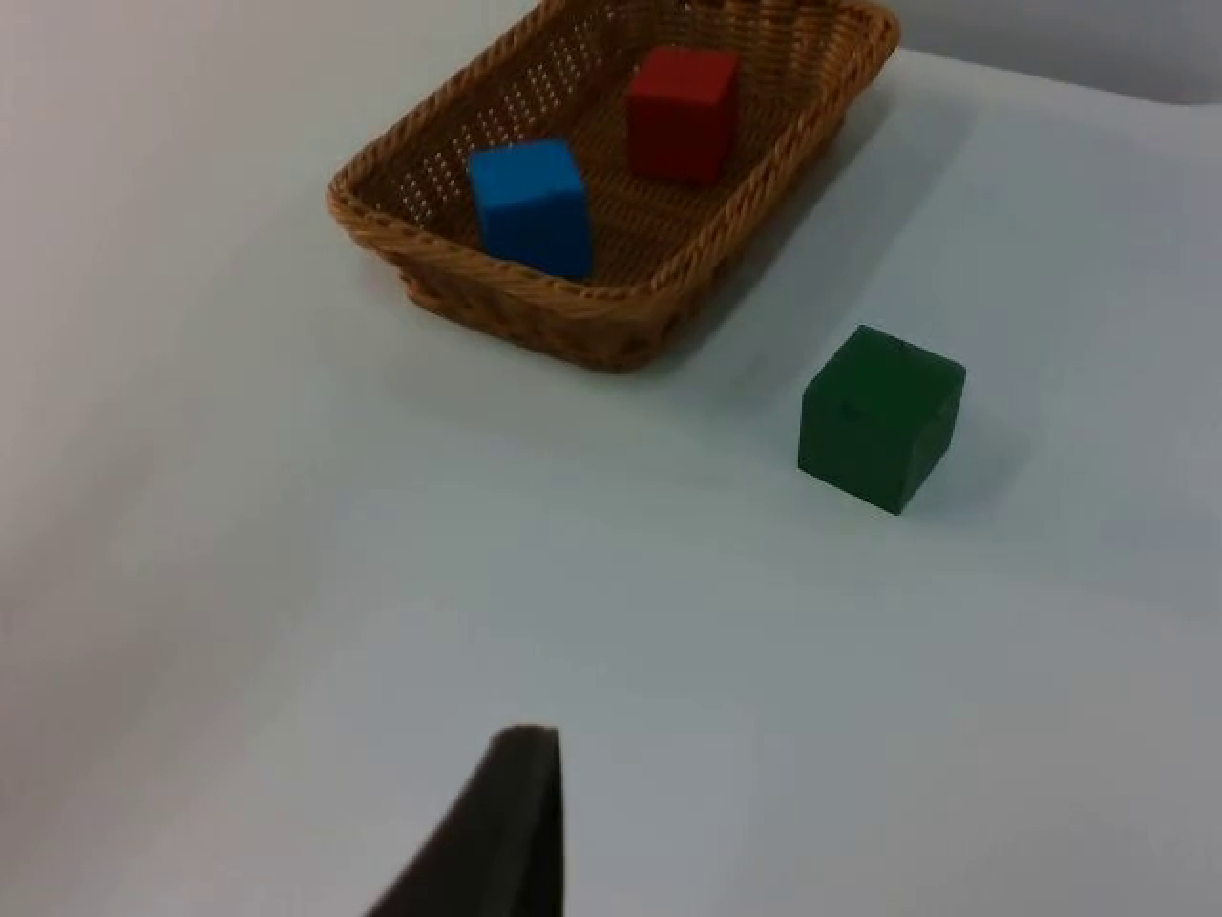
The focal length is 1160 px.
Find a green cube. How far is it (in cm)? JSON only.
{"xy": [879, 419], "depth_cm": 46.4}
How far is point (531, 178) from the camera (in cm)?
55.9
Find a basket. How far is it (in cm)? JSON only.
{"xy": [556, 295], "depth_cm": 50.0}
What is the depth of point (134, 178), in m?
0.69
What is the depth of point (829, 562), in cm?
47.8
